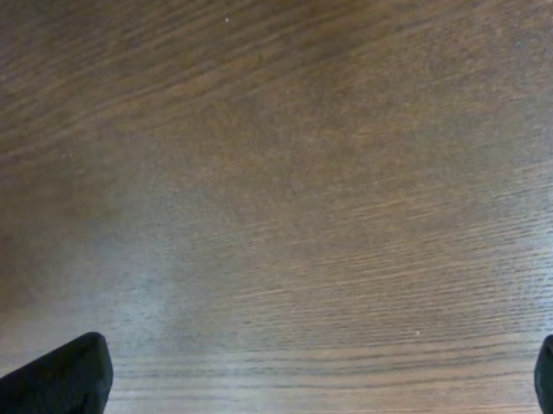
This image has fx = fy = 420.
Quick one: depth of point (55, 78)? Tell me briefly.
About 0.220 m from the camera.
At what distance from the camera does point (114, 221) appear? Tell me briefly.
Estimated at 0.244 m.
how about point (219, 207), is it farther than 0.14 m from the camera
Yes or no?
yes
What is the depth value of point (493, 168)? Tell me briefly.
Looks like 0.162 m.
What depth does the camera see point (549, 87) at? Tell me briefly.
0.145 m.
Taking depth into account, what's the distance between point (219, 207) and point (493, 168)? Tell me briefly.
Somewhere around 0.128 m.
